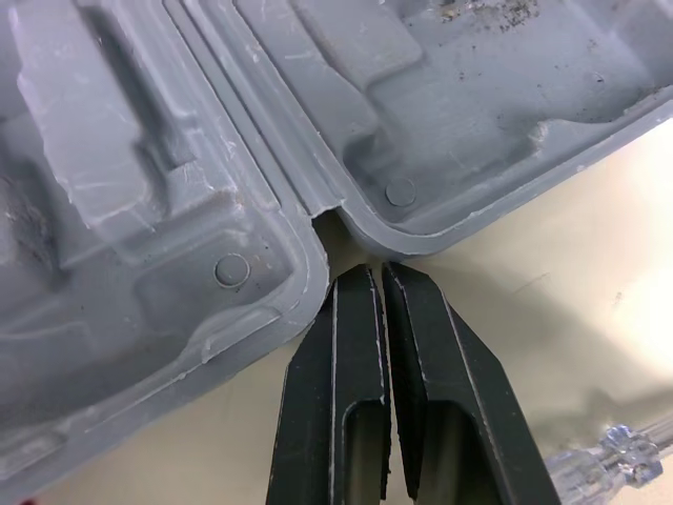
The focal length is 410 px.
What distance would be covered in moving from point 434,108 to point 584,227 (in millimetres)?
51

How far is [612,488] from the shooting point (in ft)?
0.287

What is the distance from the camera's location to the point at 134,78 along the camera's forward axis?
103 mm

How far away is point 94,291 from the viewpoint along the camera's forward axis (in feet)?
0.314

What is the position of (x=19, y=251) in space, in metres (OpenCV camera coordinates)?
(-0.071, 0.000, 0.091)

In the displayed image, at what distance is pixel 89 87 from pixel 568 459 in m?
0.140

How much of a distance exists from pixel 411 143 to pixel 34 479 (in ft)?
0.348

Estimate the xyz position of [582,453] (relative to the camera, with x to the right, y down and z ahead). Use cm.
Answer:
(5.5, 4.5, 9.0)

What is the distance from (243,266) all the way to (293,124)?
35 millimetres

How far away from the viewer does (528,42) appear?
0.121m

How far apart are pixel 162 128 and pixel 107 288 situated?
0.040m

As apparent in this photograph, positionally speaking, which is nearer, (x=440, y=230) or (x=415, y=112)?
(x=440, y=230)

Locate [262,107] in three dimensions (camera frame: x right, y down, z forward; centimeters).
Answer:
(-1.7, -3.2, 9.2)

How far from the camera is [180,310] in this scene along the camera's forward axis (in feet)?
0.312

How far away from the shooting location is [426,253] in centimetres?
8.8

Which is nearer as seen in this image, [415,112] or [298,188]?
[298,188]

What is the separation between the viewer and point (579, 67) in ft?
0.391

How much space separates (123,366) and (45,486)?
2.7 centimetres

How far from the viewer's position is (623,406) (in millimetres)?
95

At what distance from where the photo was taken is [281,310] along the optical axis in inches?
3.11

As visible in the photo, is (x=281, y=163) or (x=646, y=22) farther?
(x=646, y=22)
